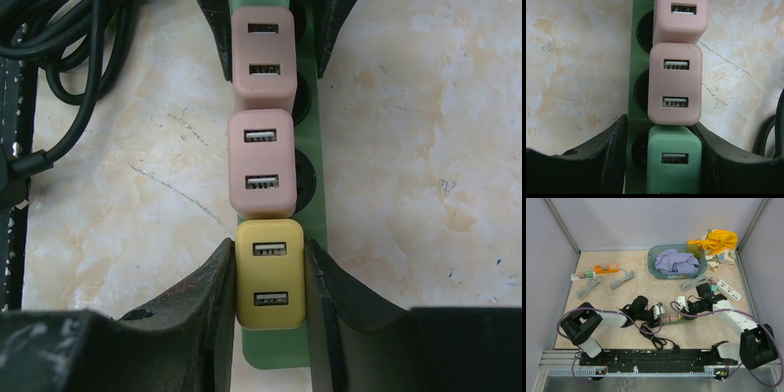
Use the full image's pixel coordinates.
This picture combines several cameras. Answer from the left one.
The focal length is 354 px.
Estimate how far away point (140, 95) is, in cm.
22.2
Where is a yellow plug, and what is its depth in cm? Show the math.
Location: (268, 273)
Opposite edges: (268, 220), (272, 329)
Size in the image = √((272 - 268)² + (329 - 220)²) = 109 px
Physical size ≈ 3.9 cm
Distance = focal length · physical size / size in the image = 354 · 3.9 / 109 = 12.7 cm
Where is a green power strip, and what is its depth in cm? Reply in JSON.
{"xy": [280, 350], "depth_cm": 17.3}
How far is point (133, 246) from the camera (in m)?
0.220
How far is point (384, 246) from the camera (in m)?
0.229
